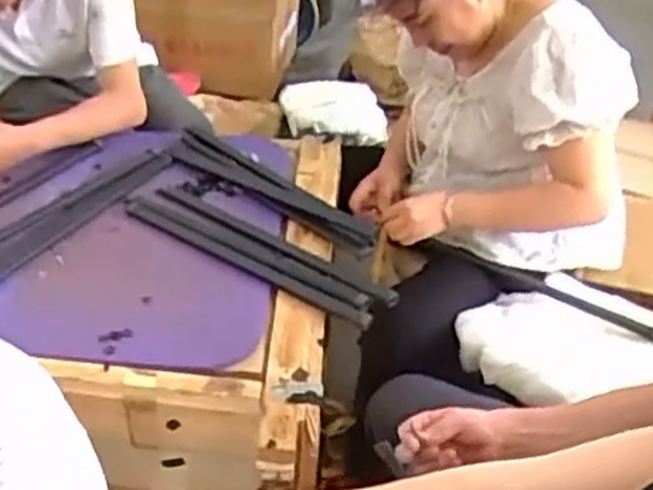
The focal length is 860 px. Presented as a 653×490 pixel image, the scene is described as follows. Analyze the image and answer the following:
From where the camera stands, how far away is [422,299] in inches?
53.80

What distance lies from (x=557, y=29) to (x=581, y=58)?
64 mm

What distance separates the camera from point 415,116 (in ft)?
5.305

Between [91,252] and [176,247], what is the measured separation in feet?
0.412

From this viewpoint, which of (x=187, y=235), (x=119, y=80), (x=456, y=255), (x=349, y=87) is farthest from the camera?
(x=349, y=87)

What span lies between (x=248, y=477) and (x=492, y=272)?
1.837 ft

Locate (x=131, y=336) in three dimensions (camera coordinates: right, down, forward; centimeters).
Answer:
(-25.4, 11.9, 109.8)

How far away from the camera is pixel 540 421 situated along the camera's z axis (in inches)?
41.20

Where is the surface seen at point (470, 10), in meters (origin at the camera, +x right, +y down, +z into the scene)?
(0.226, -0.371, 1.398)

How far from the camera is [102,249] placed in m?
1.244

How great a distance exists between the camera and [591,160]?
1355 mm

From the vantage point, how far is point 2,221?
50.37 inches

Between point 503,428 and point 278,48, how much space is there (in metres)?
2.116

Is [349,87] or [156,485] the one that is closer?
[156,485]

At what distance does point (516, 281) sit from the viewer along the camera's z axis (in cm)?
143.5

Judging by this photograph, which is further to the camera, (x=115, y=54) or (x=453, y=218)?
(x=115, y=54)

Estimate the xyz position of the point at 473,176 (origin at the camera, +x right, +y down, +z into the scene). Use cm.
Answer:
(24.6, -11.6, 148.8)

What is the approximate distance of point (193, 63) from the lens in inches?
102.88

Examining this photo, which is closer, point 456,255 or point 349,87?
point 456,255

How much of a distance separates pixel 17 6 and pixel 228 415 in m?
0.958

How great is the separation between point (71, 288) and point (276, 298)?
28.8 centimetres

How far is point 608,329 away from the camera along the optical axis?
1.348 m

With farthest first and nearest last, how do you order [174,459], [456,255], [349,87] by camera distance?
[349,87], [456,255], [174,459]
